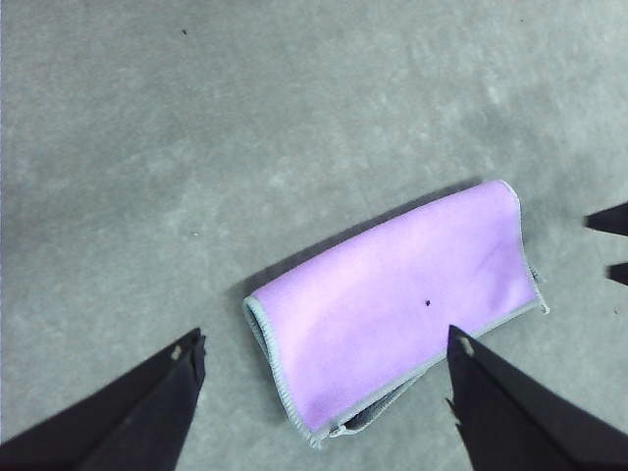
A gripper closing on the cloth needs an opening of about 4.4 inches.
